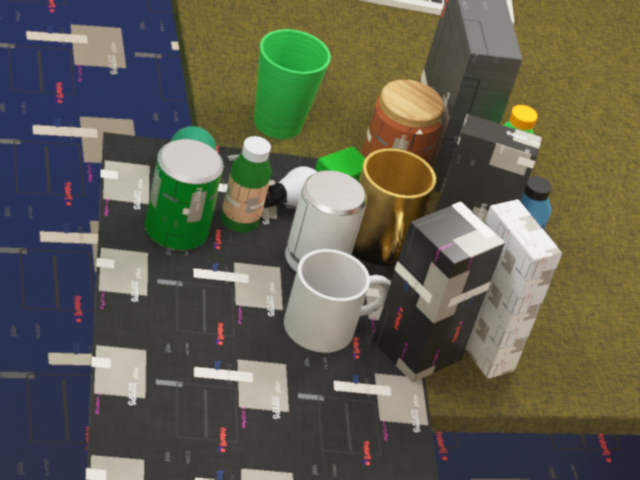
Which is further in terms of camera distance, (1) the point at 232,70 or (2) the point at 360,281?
(1) the point at 232,70

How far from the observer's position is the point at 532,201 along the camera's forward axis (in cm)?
207.9

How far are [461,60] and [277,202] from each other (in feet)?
0.900

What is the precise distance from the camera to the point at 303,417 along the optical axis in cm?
188.1

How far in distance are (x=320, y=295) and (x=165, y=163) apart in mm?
232

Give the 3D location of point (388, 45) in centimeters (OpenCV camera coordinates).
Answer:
(9.3, -26.4, 241.7)

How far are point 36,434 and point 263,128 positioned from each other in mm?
945

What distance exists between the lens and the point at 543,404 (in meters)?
1.970

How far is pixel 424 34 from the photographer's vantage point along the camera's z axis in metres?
2.454

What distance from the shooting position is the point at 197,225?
2.007 meters

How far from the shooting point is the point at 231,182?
6.694ft

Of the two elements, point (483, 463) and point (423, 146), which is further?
point (483, 463)

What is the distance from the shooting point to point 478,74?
2086 millimetres

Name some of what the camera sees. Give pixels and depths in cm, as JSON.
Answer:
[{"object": "can", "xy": [326, 216], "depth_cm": 197.2}, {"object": "box", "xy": [512, 289], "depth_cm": 190.6}]

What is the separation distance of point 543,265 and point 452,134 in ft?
1.045

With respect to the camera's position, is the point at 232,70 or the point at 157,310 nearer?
the point at 157,310

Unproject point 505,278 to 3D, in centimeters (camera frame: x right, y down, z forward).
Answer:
(19.9, 4.1, 191.3)

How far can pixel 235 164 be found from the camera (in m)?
2.030
